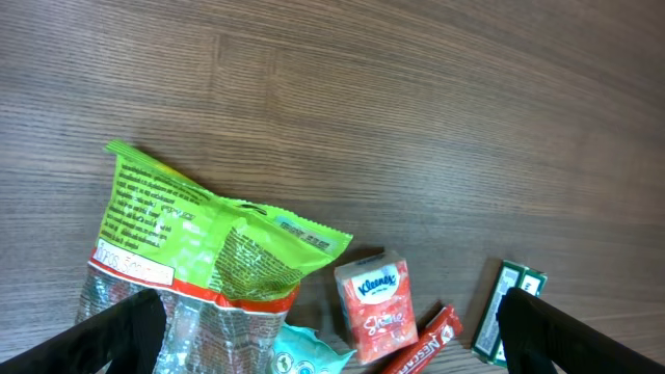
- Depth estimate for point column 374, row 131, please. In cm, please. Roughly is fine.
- Roughly 26 centimeters
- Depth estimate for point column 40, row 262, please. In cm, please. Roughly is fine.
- Roughly 19 centimeters
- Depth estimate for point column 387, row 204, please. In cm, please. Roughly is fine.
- Roughly 27 centimeters
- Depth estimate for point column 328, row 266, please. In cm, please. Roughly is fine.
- Roughly 26 centimeters
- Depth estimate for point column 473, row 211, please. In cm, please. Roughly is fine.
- Roughly 31 centimeters
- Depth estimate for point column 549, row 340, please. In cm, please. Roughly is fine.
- Roughly 7 centimeters
